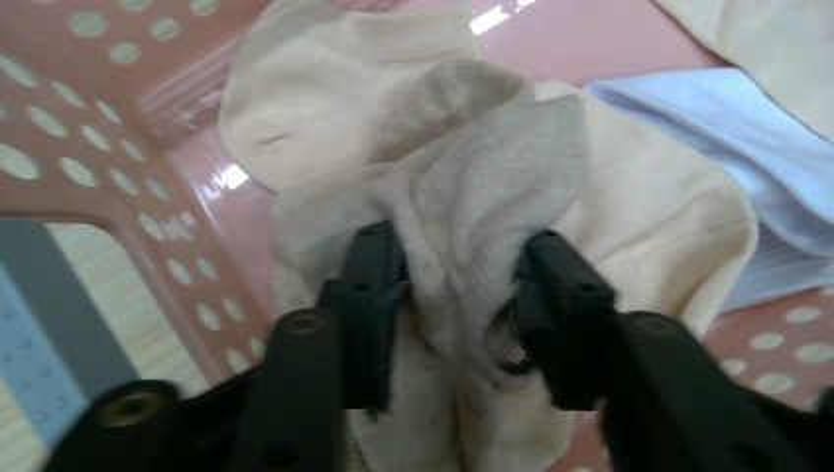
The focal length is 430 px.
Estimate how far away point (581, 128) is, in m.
0.096
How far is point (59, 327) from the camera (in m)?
0.076
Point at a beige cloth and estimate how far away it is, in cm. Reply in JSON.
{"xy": [772, 34], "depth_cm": 15.9}
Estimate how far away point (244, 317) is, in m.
0.135
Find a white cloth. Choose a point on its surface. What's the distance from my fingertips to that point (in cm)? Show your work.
Where the fingertips would meet: at (453, 264), depth ≈ 11.4 cm
White cloth: at (707, 105), depth ≈ 14.8 cm
Forward = object depth - fingertip depth = 14.8 - 11.4 = 3.4 cm
Right of the fingertips ≈ 9.2 cm
Down from the fingertips ≈ -5.3 cm
Total distance = √(forward² + right² + down²) = √(3.4² + 9.2² + (-5.3)²) = 11.1 cm
